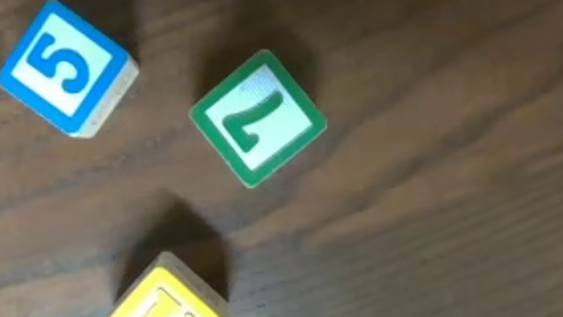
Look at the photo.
(1) Measure the straight-line distance from point x=106, y=92 to point x=464, y=76. Answer in cm. Roughly is fine. Tell me briefly.
Solution: Looks like 12 cm.
(2) Estimate the distance from the camera to point x=106, y=92. Answer in cm. Roughly is fine. Answer in a sentence.
Solution: Point x=106, y=92 sits about 19 cm away.
(3) Give the depth of point x=30, y=38 relative to the camera. Answer in cm. Roughly is fine. Answer in a sentence.
Solution: Its depth is about 18 cm.
